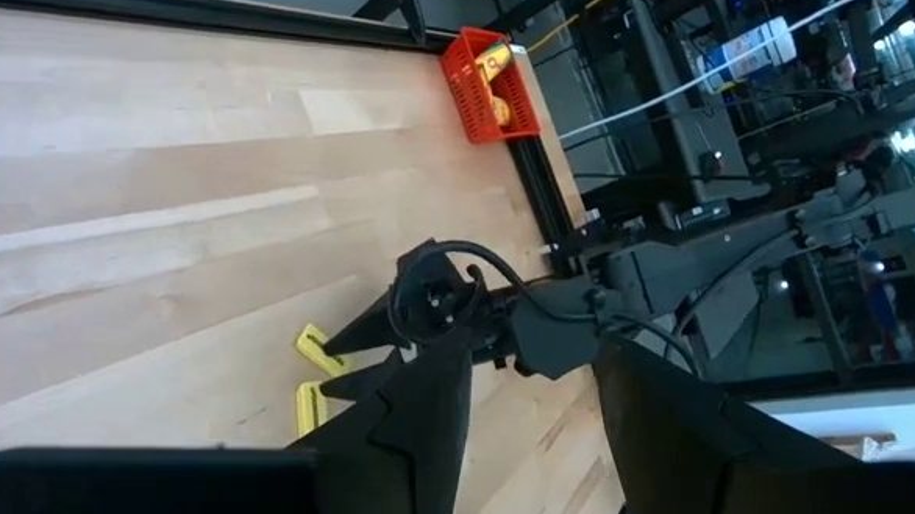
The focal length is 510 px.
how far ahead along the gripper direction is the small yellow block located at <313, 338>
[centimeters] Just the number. 29.5
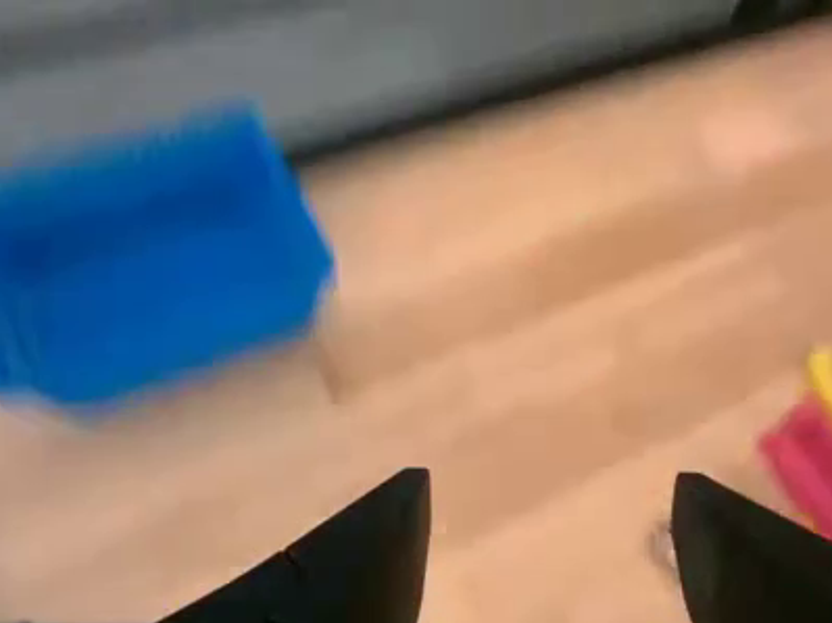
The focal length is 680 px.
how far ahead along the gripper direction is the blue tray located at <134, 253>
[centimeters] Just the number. 26.9
